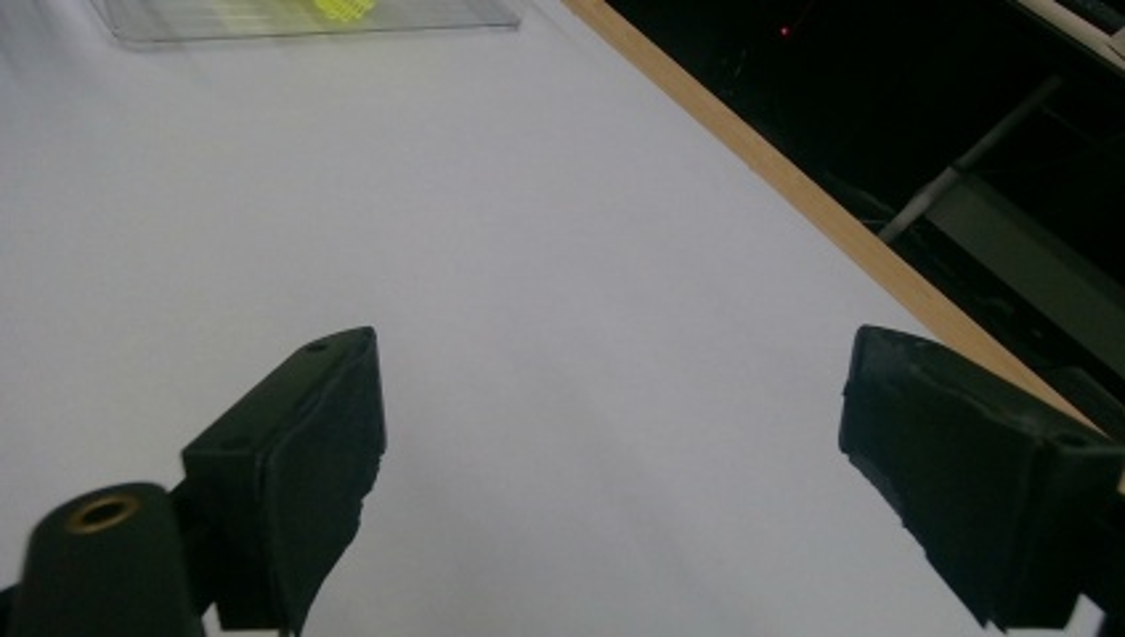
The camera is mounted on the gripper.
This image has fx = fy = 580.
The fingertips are 110 millimeters off the table.
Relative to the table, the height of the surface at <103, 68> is 0 millimeters.
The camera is 193 millimeters above the table.
